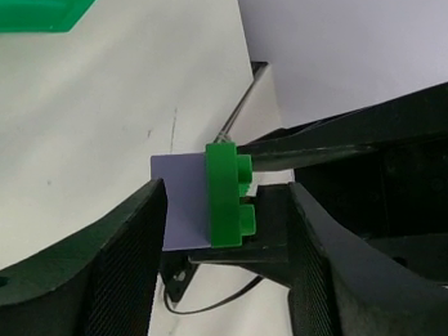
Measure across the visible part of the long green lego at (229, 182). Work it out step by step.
True span ≈ 3.2 cm
Endpoints: (228, 144), (233, 246)
Span in pixels = √((233 − 228)² + (246 − 144)²) = 102 px
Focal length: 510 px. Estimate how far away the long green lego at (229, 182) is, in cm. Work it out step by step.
Distance from the camera = focal length × true span ÷ span in pixels = 510 × 3.2 ÷ 102 = 16.0 cm
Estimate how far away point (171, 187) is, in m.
0.162
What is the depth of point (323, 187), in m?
0.238
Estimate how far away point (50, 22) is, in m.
0.322
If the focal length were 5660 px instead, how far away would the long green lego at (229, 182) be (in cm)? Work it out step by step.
Distance from the camera = focal length × true span ÷ span in pixels = 5660 × 3.2 ÷ 102 = 177.6 cm
